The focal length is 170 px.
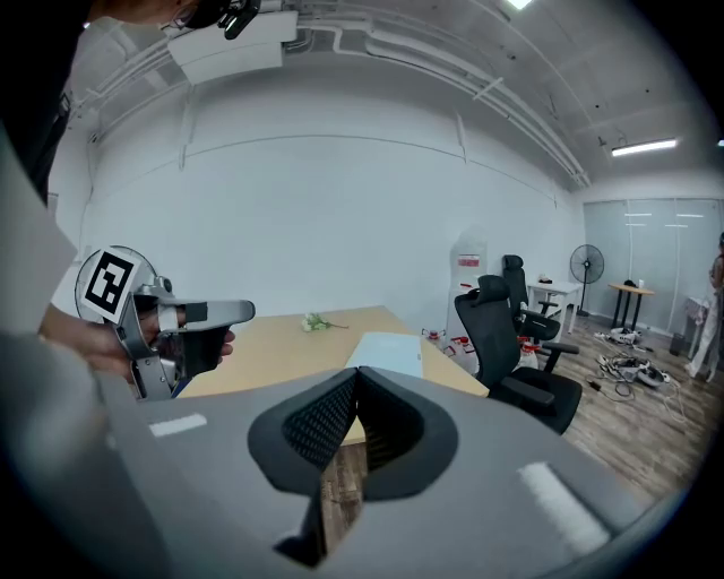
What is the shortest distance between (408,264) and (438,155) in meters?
1.09

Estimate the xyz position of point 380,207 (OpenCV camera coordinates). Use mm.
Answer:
(164, -610, 1251)

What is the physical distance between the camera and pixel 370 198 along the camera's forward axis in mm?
1228

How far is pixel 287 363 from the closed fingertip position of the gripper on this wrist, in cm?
63.8

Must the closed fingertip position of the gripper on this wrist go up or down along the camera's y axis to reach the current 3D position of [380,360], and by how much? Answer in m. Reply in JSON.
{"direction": "down", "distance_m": 0.195}

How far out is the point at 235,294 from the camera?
1.12 metres

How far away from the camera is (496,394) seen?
0.71m

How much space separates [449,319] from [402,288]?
576 millimetres

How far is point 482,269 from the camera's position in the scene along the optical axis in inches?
48.07

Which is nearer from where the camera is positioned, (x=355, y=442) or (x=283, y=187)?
(x=355, y=442)

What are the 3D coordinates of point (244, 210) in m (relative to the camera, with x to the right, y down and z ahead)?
(-0.835, -0.551, 1.057)

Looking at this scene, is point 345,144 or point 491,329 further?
point 345,144

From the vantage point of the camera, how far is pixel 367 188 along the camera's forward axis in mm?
1211

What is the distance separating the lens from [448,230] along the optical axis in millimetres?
1392

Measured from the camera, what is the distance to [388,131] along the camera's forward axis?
46.25 inches

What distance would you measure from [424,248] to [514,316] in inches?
51.13

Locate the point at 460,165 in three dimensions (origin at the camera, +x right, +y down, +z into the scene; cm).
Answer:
(100.5, -119.5, 134.2)

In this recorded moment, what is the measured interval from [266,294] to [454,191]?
1.84m

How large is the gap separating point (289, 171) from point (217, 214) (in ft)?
2.06

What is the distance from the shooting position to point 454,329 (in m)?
1.43

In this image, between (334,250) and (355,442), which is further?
(334,250)

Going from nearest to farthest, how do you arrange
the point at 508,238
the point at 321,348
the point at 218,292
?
the point at 321,348 < the point at 218,292 < the point at 508,238

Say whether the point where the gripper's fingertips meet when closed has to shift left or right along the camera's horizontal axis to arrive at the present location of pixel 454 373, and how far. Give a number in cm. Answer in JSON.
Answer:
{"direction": "right", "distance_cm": 33.0}

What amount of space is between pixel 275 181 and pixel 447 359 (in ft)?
4.92

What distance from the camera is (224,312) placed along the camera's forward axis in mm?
146

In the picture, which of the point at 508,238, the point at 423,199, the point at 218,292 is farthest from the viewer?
the point at 508,238

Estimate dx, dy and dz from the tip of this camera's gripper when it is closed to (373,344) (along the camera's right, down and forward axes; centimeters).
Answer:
(6.4, 17.5, 54.5)
